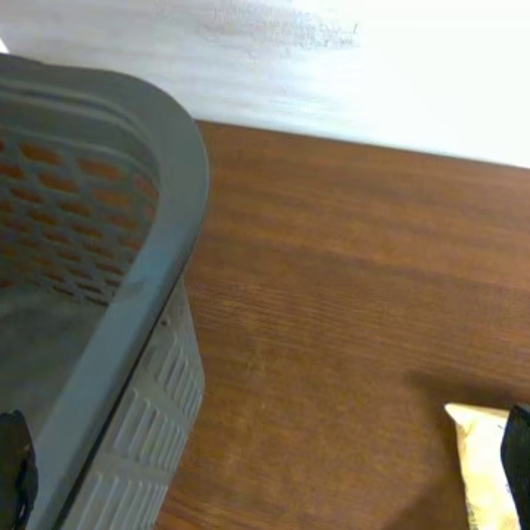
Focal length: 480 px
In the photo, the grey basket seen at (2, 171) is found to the left of the gripper.
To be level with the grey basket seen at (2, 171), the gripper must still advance 215 millimetres.
